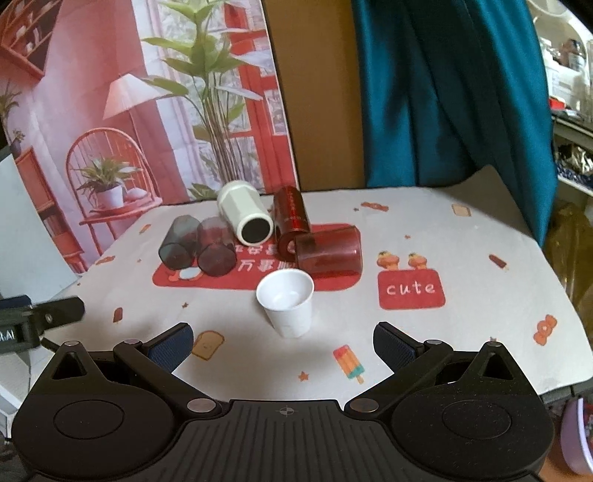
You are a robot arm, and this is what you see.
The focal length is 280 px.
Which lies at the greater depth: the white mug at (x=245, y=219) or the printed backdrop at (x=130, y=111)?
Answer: Farther: the printed backdrop
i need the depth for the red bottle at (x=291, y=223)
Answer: 432 mm from the camera.
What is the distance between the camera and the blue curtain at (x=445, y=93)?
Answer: 366 mm.
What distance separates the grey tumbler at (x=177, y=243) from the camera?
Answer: The grey tumbler at (x=177, y=243) sits about 451 mm away.
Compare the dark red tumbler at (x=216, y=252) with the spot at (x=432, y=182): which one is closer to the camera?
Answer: The dark red tumbler at (x=216, y=252) sits closer.
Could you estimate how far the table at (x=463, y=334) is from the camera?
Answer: Its depth is about 273 mm.
